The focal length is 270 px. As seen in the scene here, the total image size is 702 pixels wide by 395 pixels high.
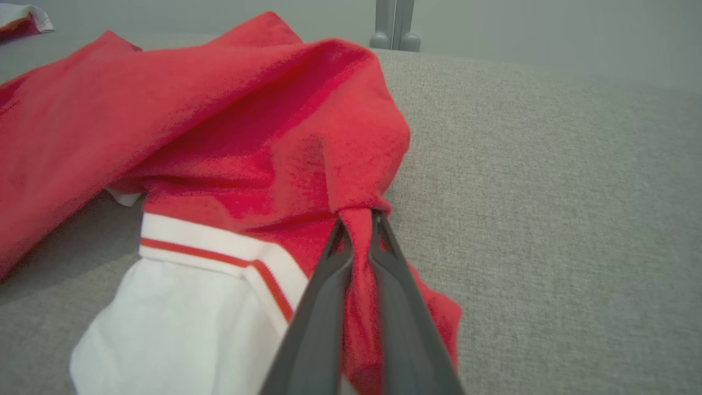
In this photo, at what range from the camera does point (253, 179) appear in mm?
140

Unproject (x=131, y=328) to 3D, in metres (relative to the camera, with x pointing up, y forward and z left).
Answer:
(-0.054, 0.107, 0.090)

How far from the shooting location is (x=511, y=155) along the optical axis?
173 mm

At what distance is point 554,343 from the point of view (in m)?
0.113

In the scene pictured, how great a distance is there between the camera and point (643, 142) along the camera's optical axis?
0.184 metres

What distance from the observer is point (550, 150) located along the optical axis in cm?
17.6

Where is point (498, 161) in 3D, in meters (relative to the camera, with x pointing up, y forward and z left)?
(0.023, 0.170, -0.093)

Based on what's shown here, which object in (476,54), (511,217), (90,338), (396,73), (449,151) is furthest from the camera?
(476,54)

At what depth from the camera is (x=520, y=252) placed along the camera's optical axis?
135 millimetres

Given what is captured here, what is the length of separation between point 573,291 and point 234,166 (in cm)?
17.8

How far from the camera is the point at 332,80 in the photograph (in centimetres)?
13.7

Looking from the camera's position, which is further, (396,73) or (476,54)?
(476,54)

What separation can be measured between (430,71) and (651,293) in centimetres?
20.6

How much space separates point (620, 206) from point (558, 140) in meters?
0.056

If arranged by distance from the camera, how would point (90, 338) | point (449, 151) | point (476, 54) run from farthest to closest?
point (476, 54), point (449, 151), point (90, 338)

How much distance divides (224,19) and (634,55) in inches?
28.70

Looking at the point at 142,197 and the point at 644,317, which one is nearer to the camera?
the point at 644,317

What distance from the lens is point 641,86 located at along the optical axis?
229 millimetres

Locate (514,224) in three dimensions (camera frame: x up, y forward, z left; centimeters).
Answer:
(-1.5, 14.4, -8.8)

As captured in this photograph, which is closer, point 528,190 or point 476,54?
point 528,190

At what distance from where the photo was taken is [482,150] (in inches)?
6.89

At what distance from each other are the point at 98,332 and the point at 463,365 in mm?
152

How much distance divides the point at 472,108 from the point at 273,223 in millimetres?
167
